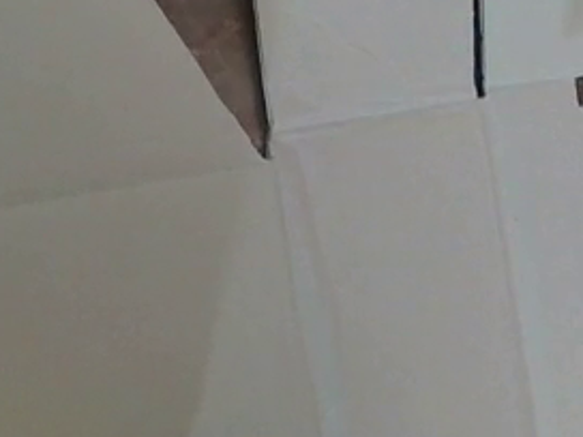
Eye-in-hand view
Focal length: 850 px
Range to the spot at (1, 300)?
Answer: The camera is 9.3 centimeters from the spot at (1, 300).
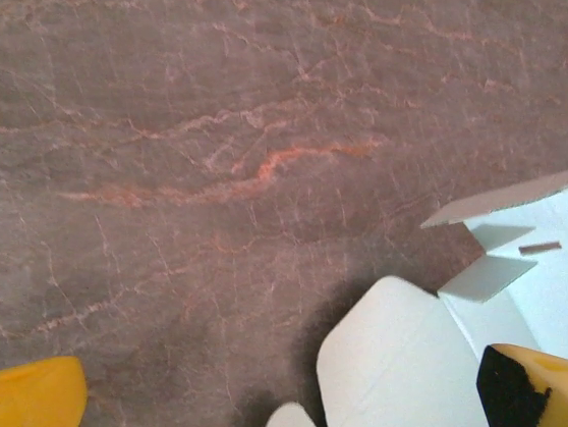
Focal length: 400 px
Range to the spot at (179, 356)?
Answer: The camera is 17.9 centimeters from the spot at (179, 356).
